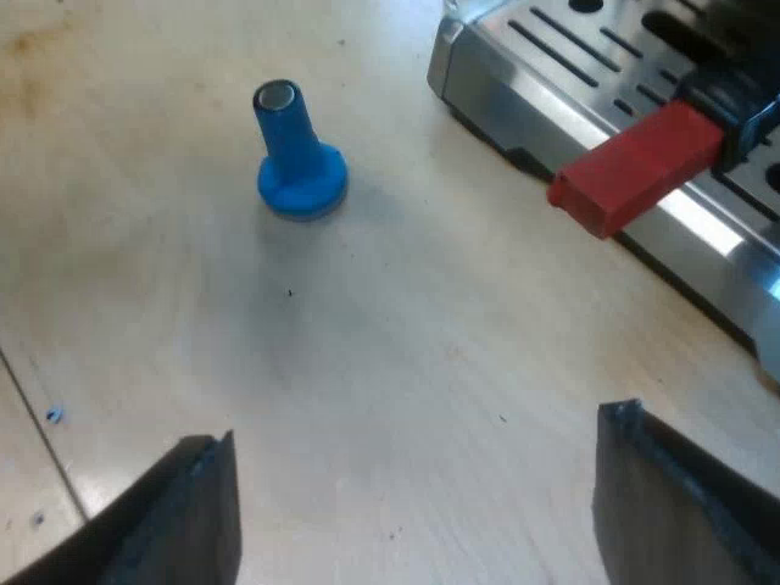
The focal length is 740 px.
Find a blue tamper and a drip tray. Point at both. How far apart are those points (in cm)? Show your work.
Blue tamper: at (301, 179), depth ≈ 40.5 cm
Drip tray: at (545, 78), depth ≈ 37.9 cm
Gap across the image ≈ 13.5 cm
Depth gap = 40.5 - 37.9 = 2.6 cm
Distance = sqrt(gap across the image^2 + depth gap^2) = sqrt(13.5^2 + 2.6^2) = 13.7 cm
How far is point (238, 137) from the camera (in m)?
0.455
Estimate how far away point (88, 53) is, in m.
0.507
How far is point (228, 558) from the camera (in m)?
0.106
